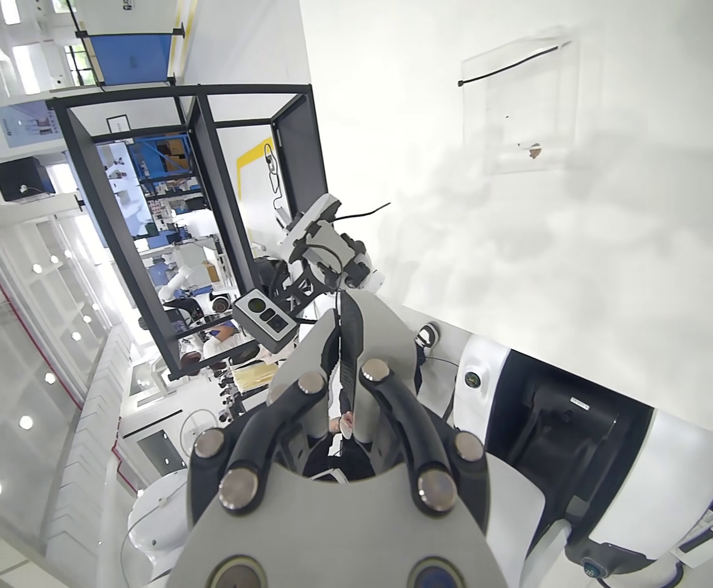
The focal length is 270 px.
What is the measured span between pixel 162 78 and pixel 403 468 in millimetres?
4628

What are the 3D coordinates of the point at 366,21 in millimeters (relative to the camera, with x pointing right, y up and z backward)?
(26, 396, -370)

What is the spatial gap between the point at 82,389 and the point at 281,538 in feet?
17.019

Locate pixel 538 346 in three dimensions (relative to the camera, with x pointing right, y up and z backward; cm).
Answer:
(24.0, -7.2, -33.3)

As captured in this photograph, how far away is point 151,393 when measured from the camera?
4025mm

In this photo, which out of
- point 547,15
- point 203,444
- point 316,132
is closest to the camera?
point 203,444

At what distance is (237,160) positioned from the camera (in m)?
2.645

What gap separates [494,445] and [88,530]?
3.952 metres

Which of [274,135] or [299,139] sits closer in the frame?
[299,139]

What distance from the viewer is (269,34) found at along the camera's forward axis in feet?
4.929

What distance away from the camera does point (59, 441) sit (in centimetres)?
291.6

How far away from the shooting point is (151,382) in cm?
412.4

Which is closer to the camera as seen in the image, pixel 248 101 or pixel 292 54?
pixel 292 54

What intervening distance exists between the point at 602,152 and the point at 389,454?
12.30 inches

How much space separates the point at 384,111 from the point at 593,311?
38.5 cm

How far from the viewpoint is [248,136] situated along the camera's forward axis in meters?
2.270

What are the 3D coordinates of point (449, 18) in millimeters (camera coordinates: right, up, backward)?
(116, 312, -282)

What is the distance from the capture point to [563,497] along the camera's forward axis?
0.619 meters

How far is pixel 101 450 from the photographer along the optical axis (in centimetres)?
309.9

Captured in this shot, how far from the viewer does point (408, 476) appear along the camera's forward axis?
0.061m

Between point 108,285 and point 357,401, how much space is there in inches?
222.42

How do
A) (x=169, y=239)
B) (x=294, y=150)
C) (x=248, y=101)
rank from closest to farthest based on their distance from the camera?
(x=294, y=150) → (x=248, y=101) → (x=169, y=239)

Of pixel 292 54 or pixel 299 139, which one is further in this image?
pixel 292 54
